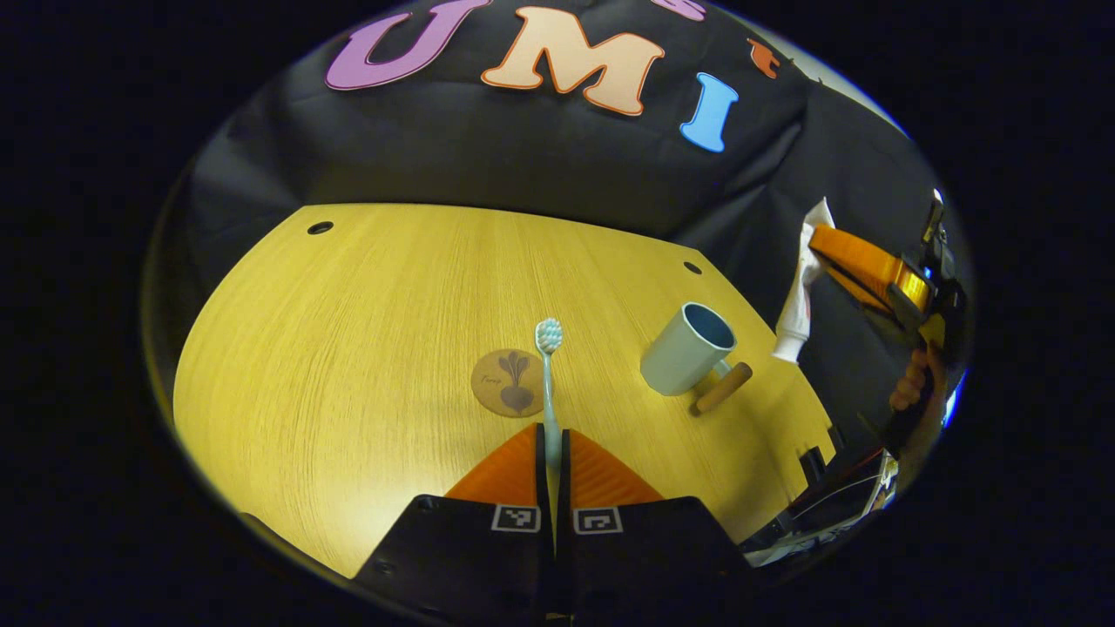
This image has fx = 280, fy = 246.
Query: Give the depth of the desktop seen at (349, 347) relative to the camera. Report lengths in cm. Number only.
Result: 22.6
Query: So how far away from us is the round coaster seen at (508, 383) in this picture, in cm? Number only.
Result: 25.9
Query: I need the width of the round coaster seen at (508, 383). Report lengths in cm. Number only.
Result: 6.9
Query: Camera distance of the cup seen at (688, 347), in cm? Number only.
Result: 25.7
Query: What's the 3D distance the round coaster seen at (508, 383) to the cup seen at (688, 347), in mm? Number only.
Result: 183
